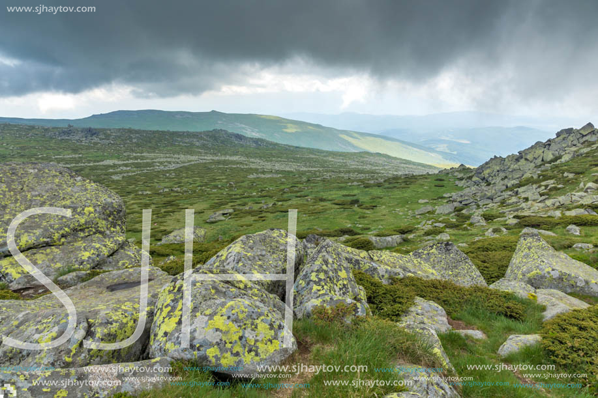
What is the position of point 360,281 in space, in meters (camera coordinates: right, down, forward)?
(2.88, 3.86, 12.73)

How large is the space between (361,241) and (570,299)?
1817 centimetres

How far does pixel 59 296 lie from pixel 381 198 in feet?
220

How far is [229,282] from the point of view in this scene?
8078 mm

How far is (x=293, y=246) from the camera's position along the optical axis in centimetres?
1312

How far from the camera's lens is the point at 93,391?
4.64m

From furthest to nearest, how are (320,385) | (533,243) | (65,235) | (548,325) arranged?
(533,243) → (65,235) → (548,325) → (320,385)

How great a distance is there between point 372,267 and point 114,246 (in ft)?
47.1

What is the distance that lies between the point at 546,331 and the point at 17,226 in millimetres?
22487

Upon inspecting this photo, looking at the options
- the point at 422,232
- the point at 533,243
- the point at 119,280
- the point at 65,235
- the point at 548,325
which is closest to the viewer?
the point at 548,325

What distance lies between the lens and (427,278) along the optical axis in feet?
51.7

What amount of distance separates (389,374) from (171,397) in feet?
13.5

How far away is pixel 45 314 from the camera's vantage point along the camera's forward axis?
21.4 ft

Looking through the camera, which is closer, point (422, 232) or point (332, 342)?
point (332, 342)

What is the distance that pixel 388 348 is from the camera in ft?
20.6

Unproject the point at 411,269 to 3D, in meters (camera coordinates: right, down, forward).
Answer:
(6.85, 4.28, 16.44)

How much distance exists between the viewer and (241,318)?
629 centimetres

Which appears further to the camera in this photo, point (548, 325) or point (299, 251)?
point (299, 251)

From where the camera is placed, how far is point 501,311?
1134cm

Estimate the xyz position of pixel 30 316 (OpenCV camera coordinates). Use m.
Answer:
(-6.60, 2.90, 6.65)

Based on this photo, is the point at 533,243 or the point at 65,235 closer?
the point at 65,235

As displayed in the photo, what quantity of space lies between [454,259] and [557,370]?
10.8 meters

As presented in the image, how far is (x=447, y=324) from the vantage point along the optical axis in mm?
10086
